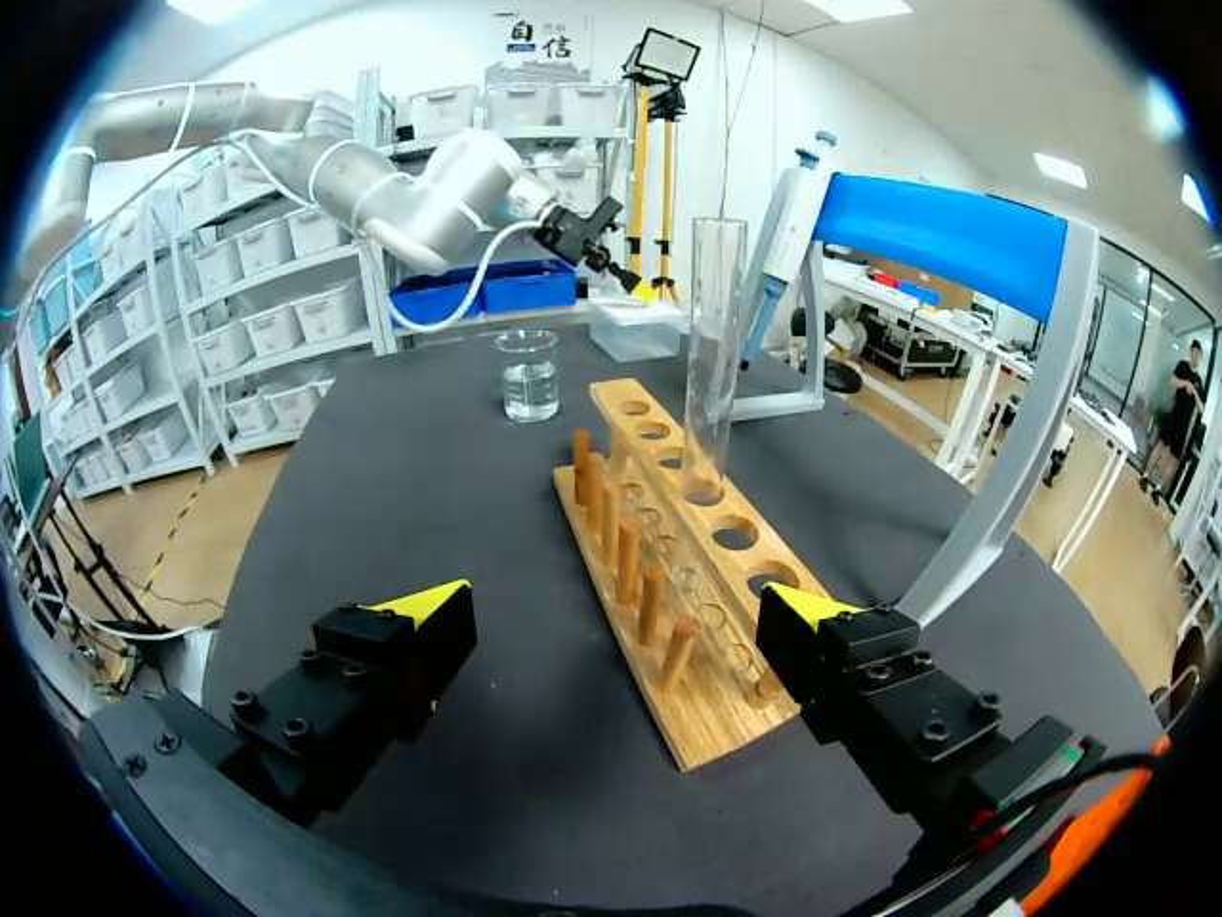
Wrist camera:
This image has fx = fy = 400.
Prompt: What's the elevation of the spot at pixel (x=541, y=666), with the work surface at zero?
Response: 0.0 centimetres.

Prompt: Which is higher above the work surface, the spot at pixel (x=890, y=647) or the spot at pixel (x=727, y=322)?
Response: The spot at pixel (x=727, y=322).

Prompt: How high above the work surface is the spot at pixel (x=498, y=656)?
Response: 0.0 centimetres.

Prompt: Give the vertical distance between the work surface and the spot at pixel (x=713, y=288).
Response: 18.3 centimetres.

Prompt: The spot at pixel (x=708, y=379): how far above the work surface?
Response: 14.6 centimetres.

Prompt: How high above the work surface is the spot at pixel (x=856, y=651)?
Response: 14.6 centimetres.

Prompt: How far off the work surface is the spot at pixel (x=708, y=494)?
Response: 8.8 centimetres.

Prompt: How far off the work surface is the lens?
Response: 21.0 centimetres.

